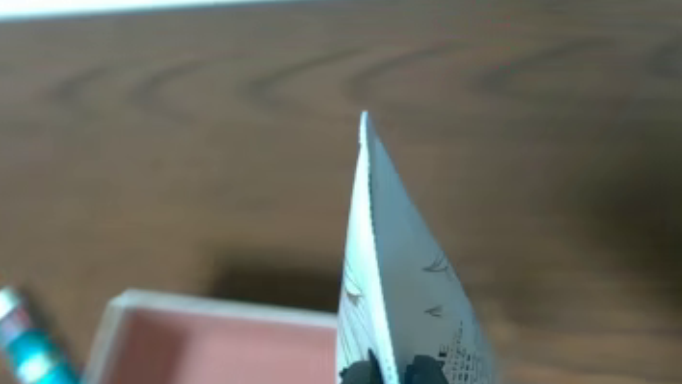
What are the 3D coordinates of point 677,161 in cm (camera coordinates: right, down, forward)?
(24.1, -2.2, 42.6)

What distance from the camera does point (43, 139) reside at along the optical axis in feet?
1.93

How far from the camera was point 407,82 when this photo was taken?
51.6 centimetres

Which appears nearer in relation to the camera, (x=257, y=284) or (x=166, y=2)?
(x=257, y=284)

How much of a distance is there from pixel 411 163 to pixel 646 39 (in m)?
0.21

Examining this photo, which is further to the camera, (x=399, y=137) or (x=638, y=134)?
(x=399, y=137)

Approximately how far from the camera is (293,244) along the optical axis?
47.6 centimetres

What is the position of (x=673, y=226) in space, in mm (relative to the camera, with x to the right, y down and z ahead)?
(227, 24, 408)

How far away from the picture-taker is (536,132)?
18.31 inches

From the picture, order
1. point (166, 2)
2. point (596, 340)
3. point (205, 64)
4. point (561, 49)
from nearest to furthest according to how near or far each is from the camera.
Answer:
point (596, 340), point (561, 49), point (205, 64), point (166, 2)

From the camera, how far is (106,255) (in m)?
0.52

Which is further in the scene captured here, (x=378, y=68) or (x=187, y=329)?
(x=378, y=68)

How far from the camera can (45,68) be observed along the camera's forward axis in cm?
63.1

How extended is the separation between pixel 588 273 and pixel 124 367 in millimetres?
302

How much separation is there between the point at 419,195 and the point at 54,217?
309mm

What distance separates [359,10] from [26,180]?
0.33 metres

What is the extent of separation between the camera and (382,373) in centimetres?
8.8

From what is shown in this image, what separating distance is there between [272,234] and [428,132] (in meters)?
0.14

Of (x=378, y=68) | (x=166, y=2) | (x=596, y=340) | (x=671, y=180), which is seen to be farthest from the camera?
(x=166, y=2)

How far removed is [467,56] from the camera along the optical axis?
1.677 feet

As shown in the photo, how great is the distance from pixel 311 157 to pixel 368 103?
0.216 feet

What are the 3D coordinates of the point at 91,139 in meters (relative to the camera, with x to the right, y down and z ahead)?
(-0.220, -0.047, 0.574)

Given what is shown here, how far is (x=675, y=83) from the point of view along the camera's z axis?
45.3 centimetres
